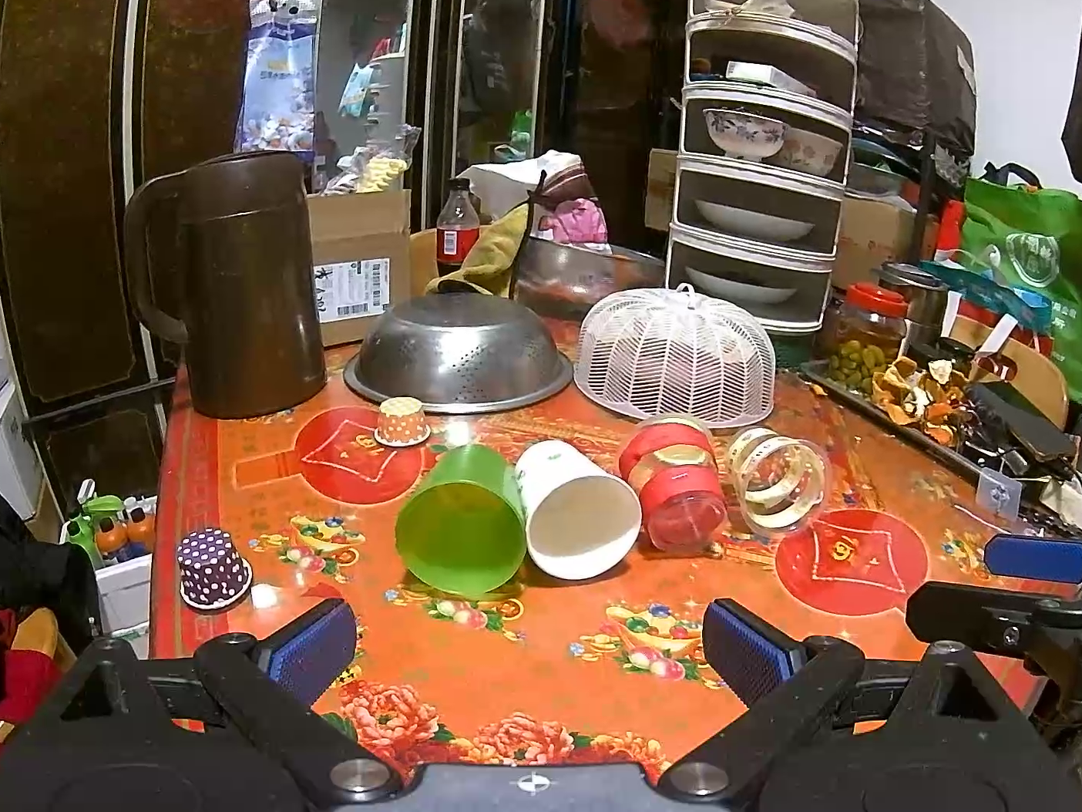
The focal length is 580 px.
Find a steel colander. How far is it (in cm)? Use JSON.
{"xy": [465, 352], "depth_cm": 55.2}
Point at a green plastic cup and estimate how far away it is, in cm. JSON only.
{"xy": [461, 537], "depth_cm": 31.8}
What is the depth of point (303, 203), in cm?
49.3
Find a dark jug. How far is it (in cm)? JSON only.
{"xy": [247, 328], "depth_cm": 48.8}
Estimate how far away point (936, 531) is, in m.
0.406
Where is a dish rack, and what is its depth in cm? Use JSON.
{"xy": [769, 85], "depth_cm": 50.4}
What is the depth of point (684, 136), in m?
0.624
